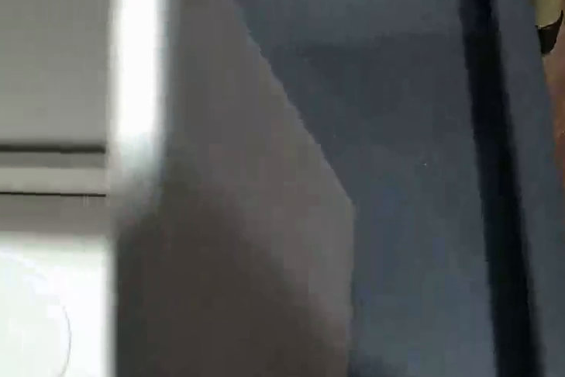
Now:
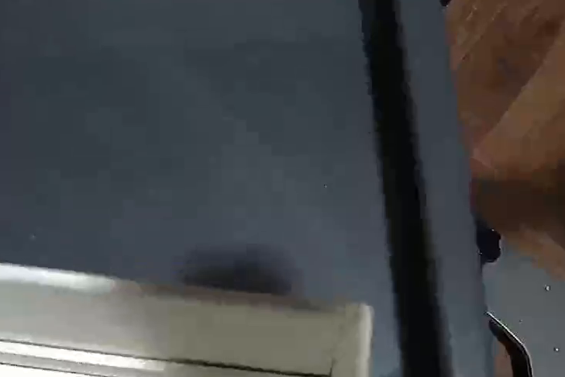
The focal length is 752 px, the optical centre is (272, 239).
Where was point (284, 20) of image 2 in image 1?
[391, 24]
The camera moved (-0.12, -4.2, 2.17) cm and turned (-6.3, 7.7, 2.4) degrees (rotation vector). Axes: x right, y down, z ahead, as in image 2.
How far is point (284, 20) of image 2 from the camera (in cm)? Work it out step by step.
Match in image 1: (391, 24)
Lens distortion: small
Without the rotation = (391, 24) rotated by (6.3, -7.7, -2.4) degrees = (280, -69)
Parallax in y = -69 - 20 = -89 px
Pixels from centre = -69 - 239 = -308 px
Depth = (focal length × move down - pixels from centre × move ahead) / parallax = (752 × (-4.2) - (-308) × 2.17) / (-89) = (-3158.4 - (-668.36)) / (-89) = -2490.04 / (-89) = 28.0 cm
